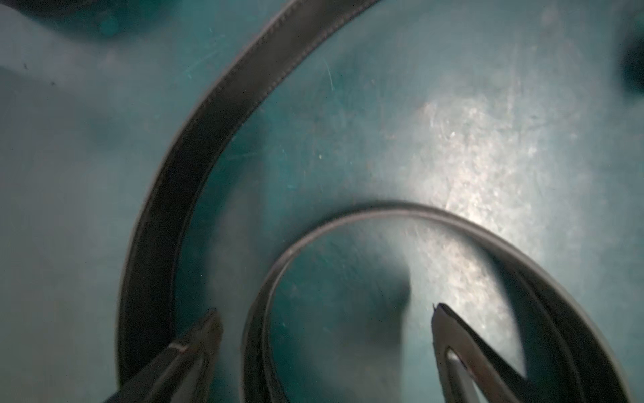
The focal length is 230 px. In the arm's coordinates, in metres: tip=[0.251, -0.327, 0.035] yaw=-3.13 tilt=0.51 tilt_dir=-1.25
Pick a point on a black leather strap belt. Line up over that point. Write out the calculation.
Black leather strap belt: at (587, 368)
Where the gripper would land: (327, 298)
Error right in the image: about 0.113 m
Error up in the image: about -0.017 m
Image right, in the arm's axes = (cos(yaw), sin(yaw)) = (cos(-3.13), sin(-3.13)) = (-1.000, -0.012)
Image up, in the arm's axes = (-sin(yaw), cos(yaw)) = (0.012, -1.000)
Move = error right * image right + error up * image up = 0.113 * (-1.000, -0.012) + (-0.017) * (0.012, -1.000) = (-0.113, 0.016) m
Goal = tip + move = (0.251, -0.327) + (-0.113, 0.016) = (0.138, -0.311) m
Distance to move = sqrt((-0.113)^2 + 0.016^2) = 0.114 m
Lined up already (within 0.02 m)? 0.114 >= 0.02, so no
